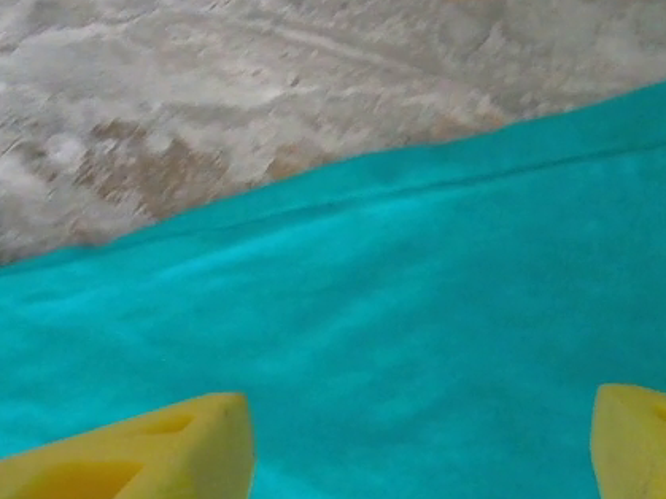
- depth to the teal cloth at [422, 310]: 16.4 centimeters.
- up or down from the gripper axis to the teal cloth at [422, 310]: Down.
